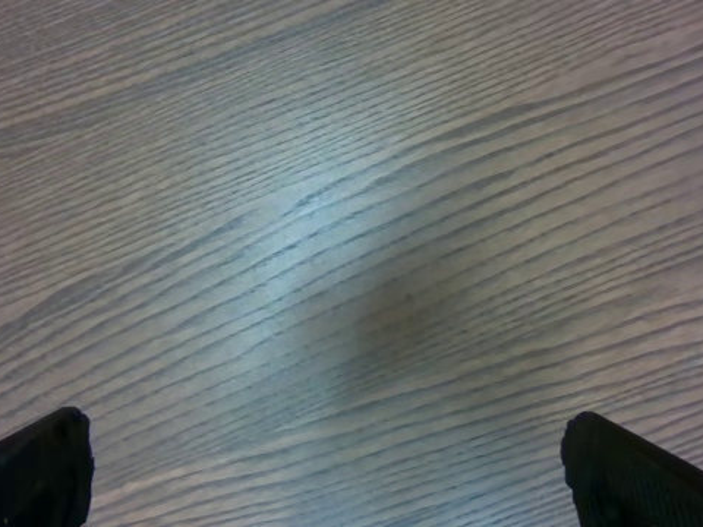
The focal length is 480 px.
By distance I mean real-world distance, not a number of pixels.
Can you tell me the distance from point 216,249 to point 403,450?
154 millimetres

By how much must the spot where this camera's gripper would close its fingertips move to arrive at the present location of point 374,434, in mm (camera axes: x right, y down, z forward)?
(15, 61, 171)

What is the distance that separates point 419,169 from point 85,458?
21.1 centimetres

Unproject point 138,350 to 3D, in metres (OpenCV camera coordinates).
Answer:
(-0.122, 0.050, 0.268)

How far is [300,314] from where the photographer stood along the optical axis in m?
0.265

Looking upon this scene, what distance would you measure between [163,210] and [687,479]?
25.7cm

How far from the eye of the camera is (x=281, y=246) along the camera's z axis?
0.866 feet

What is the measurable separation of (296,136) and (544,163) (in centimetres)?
13.6

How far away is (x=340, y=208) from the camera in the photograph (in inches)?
10.33

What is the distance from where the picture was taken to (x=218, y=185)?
0.263m

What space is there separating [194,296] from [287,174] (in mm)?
86

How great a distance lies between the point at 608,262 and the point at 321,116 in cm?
17.6

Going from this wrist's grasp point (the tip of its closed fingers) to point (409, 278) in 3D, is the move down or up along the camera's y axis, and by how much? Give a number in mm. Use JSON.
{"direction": "up", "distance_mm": 26}

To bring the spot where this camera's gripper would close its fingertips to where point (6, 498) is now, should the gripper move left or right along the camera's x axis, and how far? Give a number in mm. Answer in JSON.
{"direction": "left", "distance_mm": 49}

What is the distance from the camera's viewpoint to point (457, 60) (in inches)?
10.18

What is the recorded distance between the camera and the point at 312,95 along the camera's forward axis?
26.1 centimetres

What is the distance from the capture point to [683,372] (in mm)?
261

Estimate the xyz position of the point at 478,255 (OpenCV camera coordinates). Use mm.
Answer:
(69, -4, 262)

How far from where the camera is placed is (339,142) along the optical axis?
0.261 metres

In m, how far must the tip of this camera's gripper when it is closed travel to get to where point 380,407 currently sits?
0.178

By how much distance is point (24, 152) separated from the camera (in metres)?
0.265

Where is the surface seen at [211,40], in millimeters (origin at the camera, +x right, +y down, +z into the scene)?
(-78, -125, 261)
